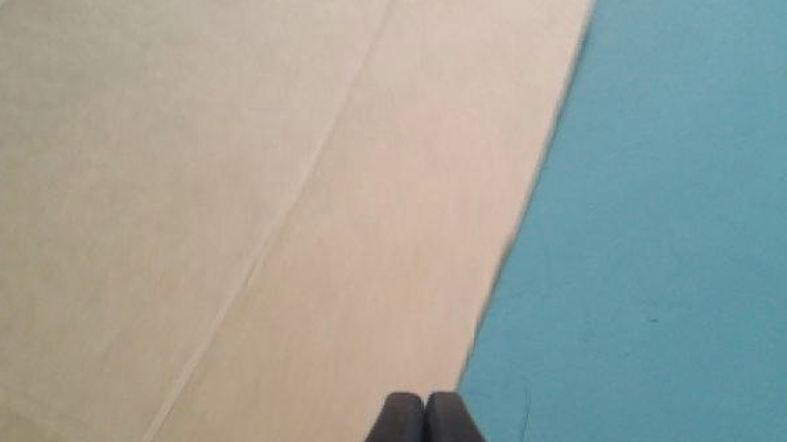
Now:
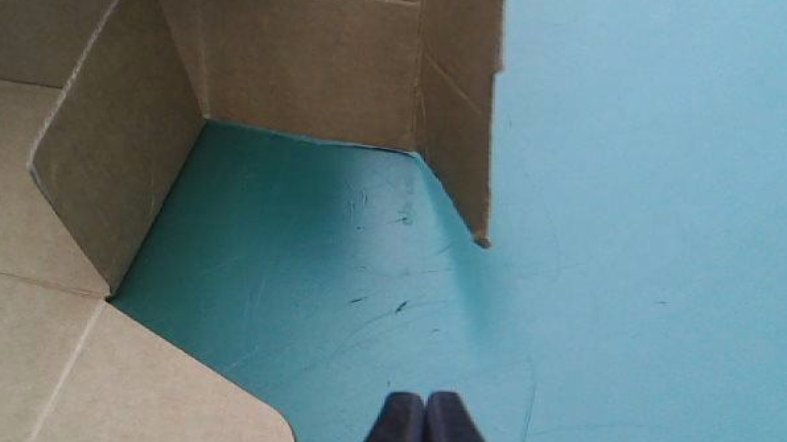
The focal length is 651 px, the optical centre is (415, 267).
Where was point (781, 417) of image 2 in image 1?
[772, 435]
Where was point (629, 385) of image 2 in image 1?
[621, 404]
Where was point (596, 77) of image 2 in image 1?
[587, 99]
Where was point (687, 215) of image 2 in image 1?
[677, 235]
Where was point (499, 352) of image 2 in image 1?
[493, 371]
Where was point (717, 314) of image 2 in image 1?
[708, 333]
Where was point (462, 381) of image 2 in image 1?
hidden
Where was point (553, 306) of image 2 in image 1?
[546, 325]
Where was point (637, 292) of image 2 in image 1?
[628, 310]
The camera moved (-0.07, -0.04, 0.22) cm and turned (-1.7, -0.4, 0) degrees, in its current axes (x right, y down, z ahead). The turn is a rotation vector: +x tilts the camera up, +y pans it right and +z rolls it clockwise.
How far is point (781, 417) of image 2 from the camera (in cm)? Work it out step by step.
In image 1: (772, 435)
Lens distortion: small
Without the rotation = (772, 435) rotated by (1.7, 0.4, 0) degrees = (775, 415)
Parallax in x = 775 − 781 = -6 px, too small to triangulate
Depth ≈ 23.6 cm
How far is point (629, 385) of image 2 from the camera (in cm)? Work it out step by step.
In image 1: (621, 404)
Lens distortion: small
Without the rotation = (621, 404) rotated by (1.7, 0.4, 0) degrees = (625, 384)
Parallax in x = 625 − 629 = -4 px, too small to triangulate
Depth ≈ 24.4 cm
